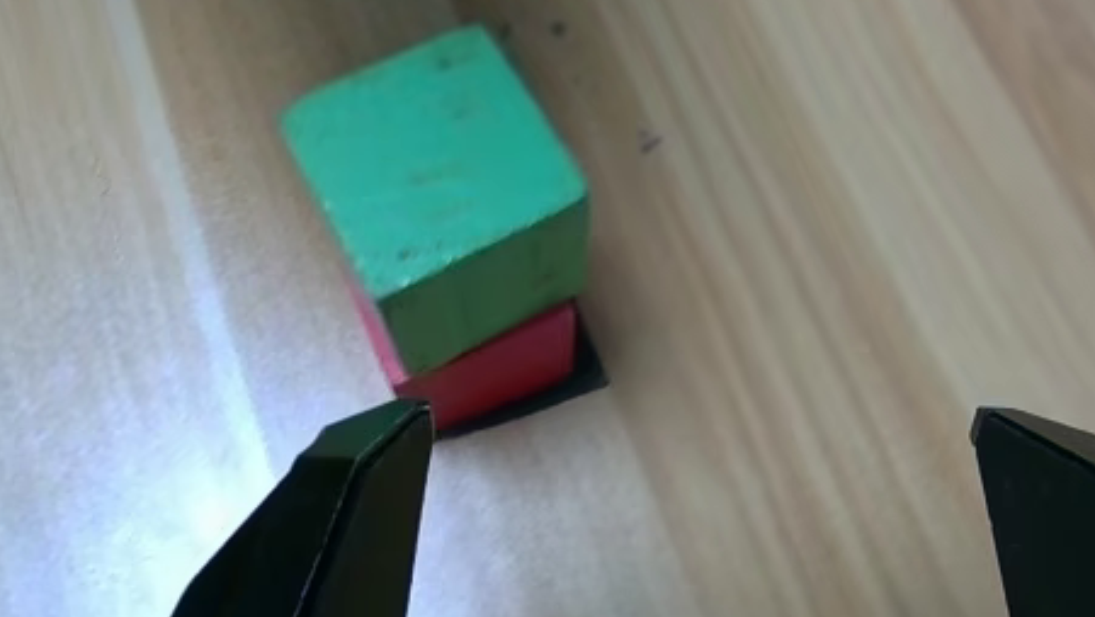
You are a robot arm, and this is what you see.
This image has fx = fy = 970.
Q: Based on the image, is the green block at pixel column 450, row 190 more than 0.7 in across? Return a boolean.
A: True
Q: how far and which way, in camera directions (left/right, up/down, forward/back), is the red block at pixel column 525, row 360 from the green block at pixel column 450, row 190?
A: Right: 0.3 in; down: 1.0 in; forward: 1.9 in
